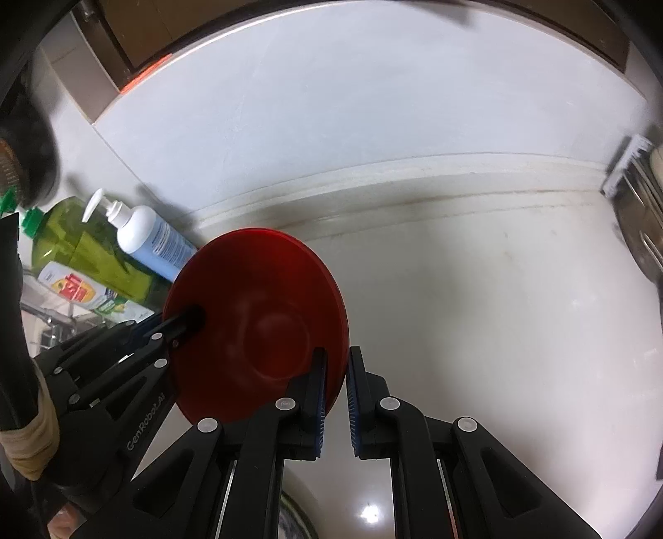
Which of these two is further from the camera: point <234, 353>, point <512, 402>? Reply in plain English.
Point <512, 402>, I'd say.
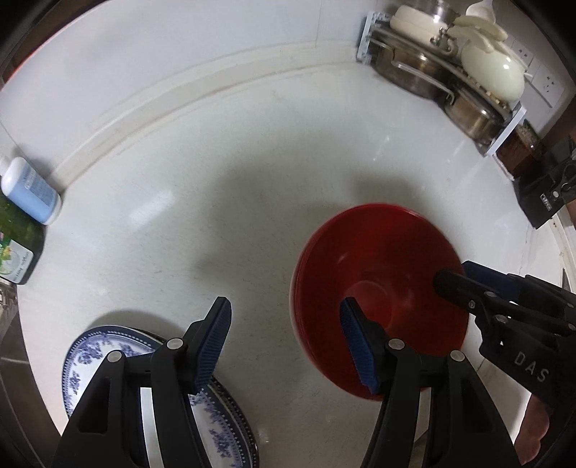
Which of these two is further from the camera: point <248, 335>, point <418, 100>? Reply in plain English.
Point <418, 100>, I'd say.
